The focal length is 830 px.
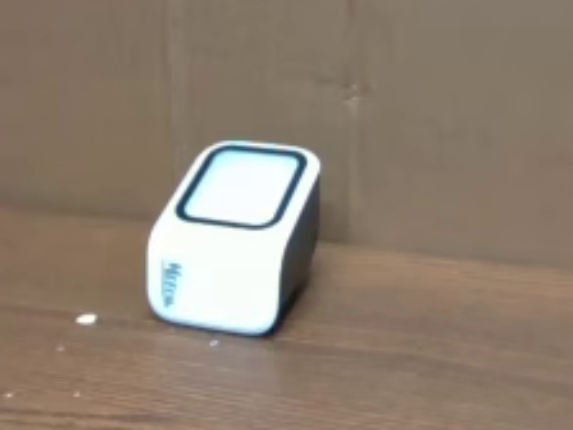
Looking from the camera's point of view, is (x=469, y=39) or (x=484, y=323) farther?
(x=469, y=39)

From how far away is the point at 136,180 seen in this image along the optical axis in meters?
0.710

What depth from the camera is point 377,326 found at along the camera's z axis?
20.88 inches

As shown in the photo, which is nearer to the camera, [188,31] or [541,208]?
[541,208]

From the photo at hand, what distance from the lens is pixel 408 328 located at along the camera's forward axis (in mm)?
526

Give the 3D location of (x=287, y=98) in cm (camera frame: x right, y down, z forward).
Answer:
(0.3, -8.7, 64.1)

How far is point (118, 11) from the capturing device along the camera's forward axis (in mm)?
663

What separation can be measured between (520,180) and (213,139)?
0.794ft

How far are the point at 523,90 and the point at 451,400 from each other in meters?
0.242

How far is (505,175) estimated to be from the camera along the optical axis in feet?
1.984

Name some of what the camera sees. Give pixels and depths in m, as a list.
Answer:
- scanner (239, 236): 0.515 m
- brown cardboard wall (543, 26): 0.563 m

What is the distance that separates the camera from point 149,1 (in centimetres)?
65.2

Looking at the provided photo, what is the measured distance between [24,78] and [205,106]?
0.541 ft

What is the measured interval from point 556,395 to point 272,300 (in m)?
0.176

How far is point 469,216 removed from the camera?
624 mm

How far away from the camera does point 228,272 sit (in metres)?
0.512

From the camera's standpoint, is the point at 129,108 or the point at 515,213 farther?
the point at 129,108

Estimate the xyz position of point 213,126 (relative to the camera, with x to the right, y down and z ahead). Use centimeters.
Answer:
(-5.6, -6.9, 67.0)
